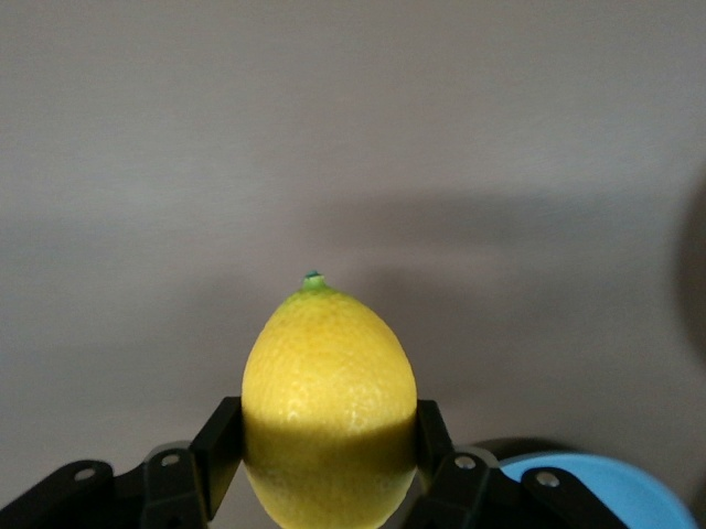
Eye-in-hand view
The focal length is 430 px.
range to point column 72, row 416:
25.4 centimeters
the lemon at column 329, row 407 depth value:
12.0 centimeters
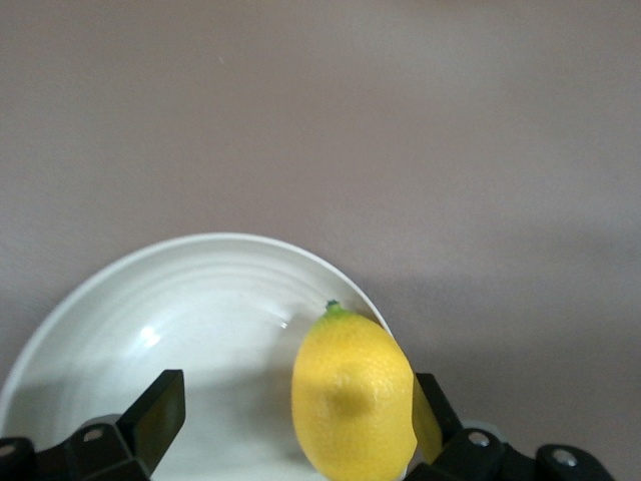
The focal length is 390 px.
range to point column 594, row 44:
31.7 centimeters
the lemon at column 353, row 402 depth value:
16.7 centimeters
